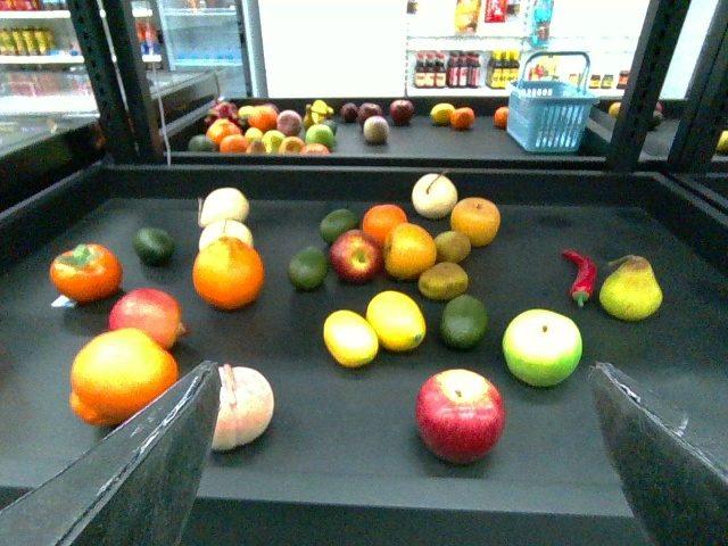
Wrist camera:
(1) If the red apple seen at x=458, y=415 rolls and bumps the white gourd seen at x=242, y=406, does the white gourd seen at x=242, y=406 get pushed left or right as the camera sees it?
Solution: left
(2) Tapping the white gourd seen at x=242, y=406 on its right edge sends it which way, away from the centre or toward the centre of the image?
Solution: away from the centre
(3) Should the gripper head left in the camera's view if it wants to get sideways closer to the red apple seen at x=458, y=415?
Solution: no
